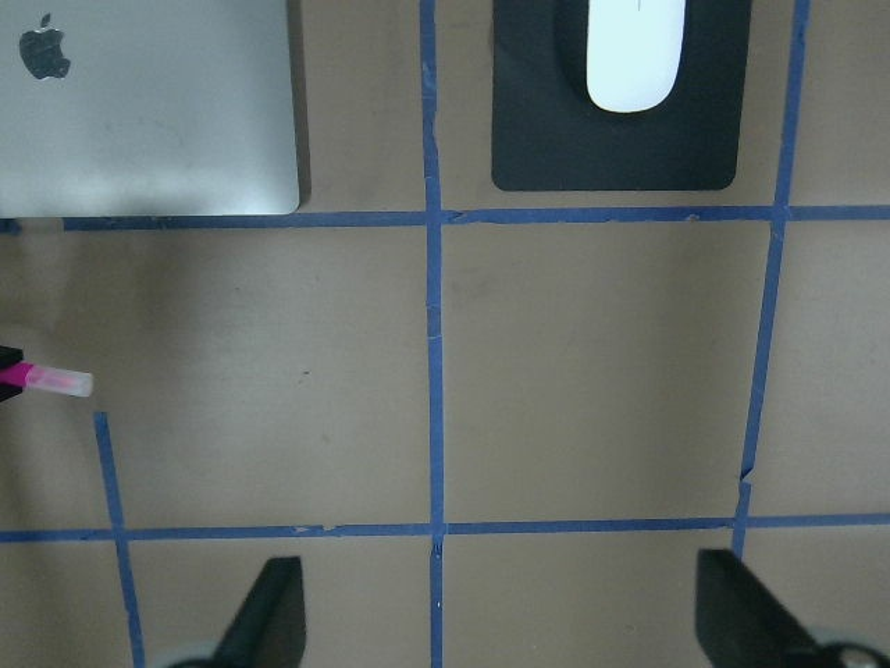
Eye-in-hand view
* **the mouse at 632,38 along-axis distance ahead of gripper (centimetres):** 25.9
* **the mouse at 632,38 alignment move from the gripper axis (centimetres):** right by 10.0 / up by 21.1
